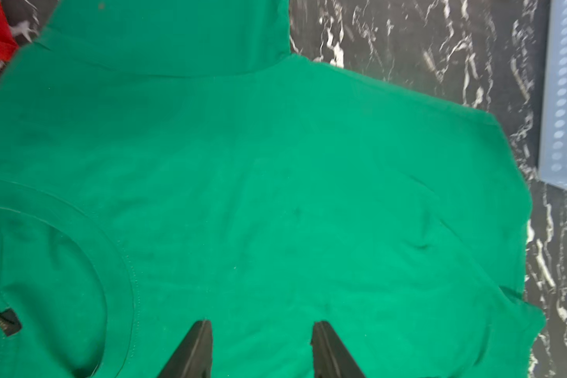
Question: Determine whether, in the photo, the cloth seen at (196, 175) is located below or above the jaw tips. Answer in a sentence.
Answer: In the photo, the cloth seen at (196, 175) is above the jaw tips.

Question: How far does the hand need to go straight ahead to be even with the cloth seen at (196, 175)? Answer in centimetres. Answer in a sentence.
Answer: In the gripper's forward direction, the gap from the tips to the cloth seen at (196, 175) measures 14.2 centimetres.

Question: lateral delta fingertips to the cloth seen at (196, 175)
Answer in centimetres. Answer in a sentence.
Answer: The side offset from the fingertips to the cloth seen at (196, 175) works out to 5.9 centimetres to the left.

